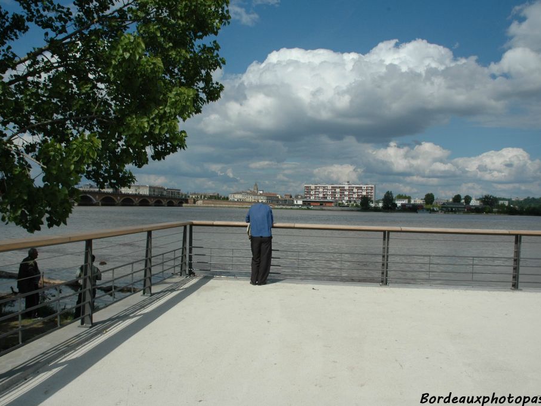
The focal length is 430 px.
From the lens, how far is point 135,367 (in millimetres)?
3241

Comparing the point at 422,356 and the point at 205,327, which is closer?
the point at 422,356

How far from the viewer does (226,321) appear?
452cm

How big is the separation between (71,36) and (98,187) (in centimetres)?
208

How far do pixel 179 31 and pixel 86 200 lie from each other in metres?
70.5

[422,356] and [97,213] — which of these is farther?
[97,213]

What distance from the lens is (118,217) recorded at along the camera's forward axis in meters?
57.5

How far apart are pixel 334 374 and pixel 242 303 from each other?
7.59ft

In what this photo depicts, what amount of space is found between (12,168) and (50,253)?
18686mm

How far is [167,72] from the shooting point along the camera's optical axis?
634 centimetres

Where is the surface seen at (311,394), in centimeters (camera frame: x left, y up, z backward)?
(-28, -129, -286)

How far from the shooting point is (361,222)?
192 ft

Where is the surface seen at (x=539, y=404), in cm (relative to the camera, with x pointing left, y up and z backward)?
(-178, -133, -280)

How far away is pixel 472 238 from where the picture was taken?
123 feet

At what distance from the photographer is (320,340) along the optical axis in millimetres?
3922

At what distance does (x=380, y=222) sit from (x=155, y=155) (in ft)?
186

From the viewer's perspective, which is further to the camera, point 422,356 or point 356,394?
point 422,356

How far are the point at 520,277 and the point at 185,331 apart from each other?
16354 millimetres

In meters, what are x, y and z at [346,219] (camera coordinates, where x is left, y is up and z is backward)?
(-12.51, -2.66, -69.95)

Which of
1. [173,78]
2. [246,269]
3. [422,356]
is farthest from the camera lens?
[246,269]

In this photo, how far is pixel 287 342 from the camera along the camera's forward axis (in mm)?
3862

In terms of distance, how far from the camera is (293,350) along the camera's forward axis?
12.0 feet

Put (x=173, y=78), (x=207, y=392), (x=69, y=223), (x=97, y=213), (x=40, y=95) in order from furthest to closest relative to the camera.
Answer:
1. (x=97, y=213)
2. (x=69, y=223)
3. (x=173, y=78)
4. (x=40, y=95)
5. (x=207, y=392)
